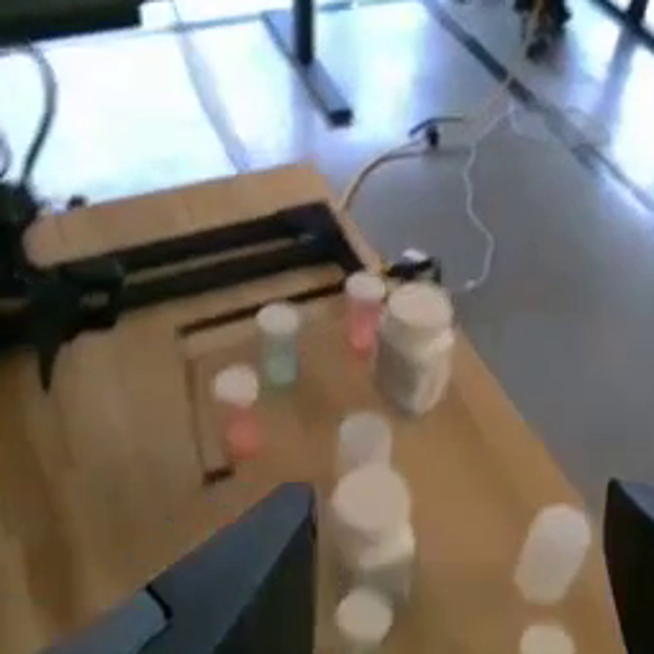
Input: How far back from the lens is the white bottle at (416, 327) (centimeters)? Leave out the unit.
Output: 52.2
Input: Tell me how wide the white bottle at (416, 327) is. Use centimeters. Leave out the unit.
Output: 4.8
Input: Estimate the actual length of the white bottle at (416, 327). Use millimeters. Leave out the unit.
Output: 88
